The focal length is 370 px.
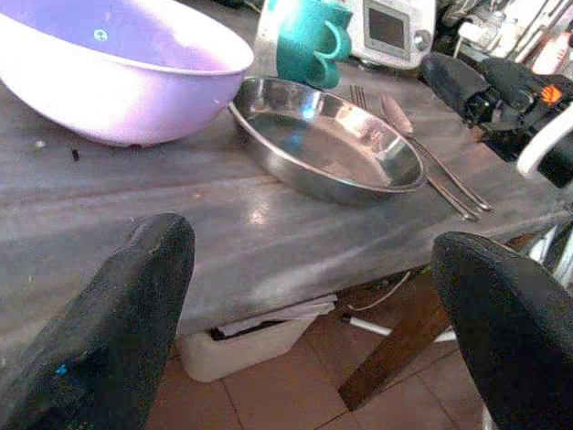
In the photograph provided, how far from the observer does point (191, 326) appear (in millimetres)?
159

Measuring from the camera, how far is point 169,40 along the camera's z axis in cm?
26.4

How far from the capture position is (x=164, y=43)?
26.2 centimetres

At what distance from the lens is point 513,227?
0.342 m

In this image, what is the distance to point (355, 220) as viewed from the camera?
9.91 inches

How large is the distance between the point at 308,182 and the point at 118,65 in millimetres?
128

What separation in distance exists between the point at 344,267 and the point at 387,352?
0.691m

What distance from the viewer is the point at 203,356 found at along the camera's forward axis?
793 mm

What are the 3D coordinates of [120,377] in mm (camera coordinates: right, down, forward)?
(-27, 27, 61)

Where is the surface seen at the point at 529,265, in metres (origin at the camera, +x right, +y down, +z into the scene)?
(0.051, 0.011, 0.077)

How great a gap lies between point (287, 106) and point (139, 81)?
0.171 meters

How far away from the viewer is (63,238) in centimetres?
16.1

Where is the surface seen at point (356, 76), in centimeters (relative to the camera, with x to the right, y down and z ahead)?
(11.1, -21.7, 58.4)

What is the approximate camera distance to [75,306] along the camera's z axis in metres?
0.062

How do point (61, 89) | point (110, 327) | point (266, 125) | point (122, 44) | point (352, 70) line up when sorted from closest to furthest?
point (110, 327), point (61, 89), point (122, 44), point (266, 125), point (352, 70)

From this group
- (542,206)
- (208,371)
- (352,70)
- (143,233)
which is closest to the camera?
(143,233)

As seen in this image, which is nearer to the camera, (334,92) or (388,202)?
(388,202)

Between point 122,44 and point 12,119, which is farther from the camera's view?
point 122,44

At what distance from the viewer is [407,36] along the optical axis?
0.691m

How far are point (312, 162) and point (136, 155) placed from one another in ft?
0.412

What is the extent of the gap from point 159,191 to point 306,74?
0.691ft

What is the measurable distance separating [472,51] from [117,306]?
3.405ft

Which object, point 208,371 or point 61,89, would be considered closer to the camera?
point 61,89
